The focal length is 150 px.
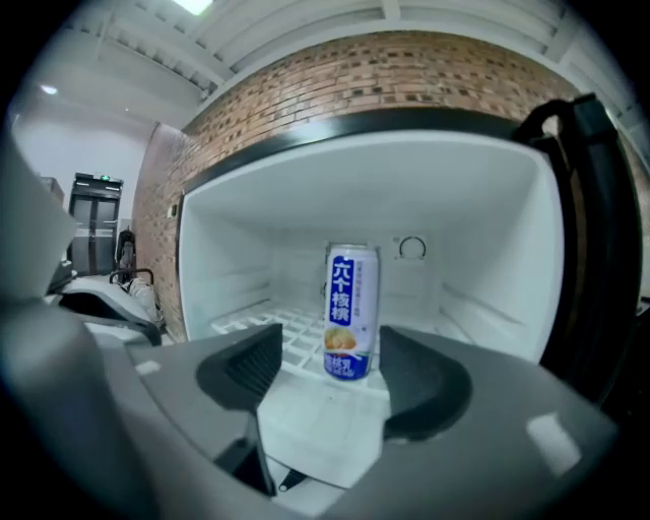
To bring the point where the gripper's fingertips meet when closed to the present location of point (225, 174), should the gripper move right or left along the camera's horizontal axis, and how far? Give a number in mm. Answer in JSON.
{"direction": "left", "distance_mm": 92}

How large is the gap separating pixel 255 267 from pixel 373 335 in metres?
0.262

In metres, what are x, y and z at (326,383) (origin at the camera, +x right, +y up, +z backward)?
(-0.001, -0.126, -0.123)

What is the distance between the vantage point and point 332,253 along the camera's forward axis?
13.1cm

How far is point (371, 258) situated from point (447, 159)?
0.088 m

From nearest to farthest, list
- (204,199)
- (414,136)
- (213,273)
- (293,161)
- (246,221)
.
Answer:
(414,136) → (293,161) → (204,199) → (213,273) → (246,221)

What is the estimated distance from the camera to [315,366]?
5.68 inches

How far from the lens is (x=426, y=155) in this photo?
0.076 metres

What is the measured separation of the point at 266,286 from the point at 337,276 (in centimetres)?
25.8

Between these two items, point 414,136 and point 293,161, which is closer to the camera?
point 414,136

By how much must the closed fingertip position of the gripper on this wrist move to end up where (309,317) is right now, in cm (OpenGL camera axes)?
(-2.9, -7.1, -18.0)

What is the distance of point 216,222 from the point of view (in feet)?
0.711

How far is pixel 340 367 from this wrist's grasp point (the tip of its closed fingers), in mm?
59

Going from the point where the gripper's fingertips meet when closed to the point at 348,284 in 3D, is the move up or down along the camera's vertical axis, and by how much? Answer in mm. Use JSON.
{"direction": "up", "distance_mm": 28}

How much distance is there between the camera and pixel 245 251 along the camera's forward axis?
27.4cm

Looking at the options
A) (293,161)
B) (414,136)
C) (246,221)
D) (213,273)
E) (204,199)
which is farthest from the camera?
(246,221)

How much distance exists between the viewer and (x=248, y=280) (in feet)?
0.927

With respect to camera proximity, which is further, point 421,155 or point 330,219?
point 330,219

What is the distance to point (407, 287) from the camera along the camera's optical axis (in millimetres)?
249

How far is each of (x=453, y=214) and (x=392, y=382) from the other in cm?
18.3

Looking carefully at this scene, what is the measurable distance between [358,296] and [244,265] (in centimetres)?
24.0

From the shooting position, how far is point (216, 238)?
0.219 m

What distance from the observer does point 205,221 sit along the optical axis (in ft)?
0.652

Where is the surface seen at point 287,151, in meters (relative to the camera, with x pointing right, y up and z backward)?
(-0.029, 0.074, -0.097)

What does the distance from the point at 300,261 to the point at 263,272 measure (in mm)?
85

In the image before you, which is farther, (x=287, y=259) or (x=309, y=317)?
(x=287, y=259)

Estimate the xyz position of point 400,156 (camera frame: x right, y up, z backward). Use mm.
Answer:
(47, 62, -83)
